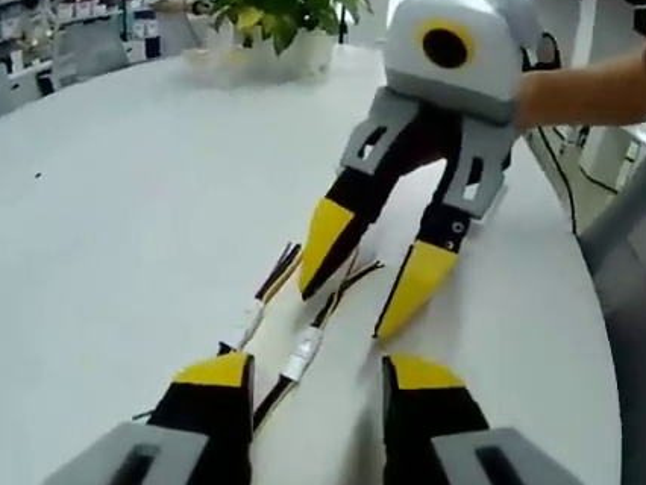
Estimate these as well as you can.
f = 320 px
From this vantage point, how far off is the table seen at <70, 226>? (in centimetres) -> 21.3 centimeters
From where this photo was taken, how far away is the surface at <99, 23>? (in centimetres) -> 154.8 centimeters
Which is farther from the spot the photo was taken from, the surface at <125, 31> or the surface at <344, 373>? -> The surface at <125, 31>
